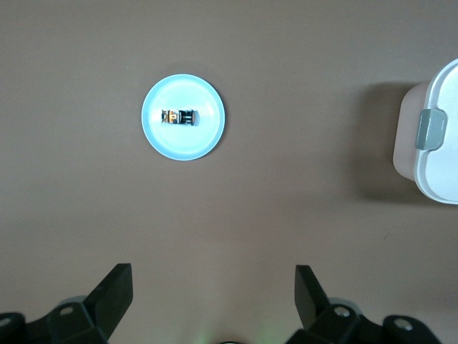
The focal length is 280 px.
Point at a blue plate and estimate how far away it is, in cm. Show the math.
Pixel: (180, 91)
Opposite edges: (183, 74), (183, 160)
Size in pixels = 160 - 74 = 86 px
Physical size ≈ 18.3 cm
Depth = focal length * physical size / size in pixels = 280 * 18.3 / 86 = 59.6 cm
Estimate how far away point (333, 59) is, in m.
0.576
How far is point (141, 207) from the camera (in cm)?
66.1
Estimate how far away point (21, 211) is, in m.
0.686
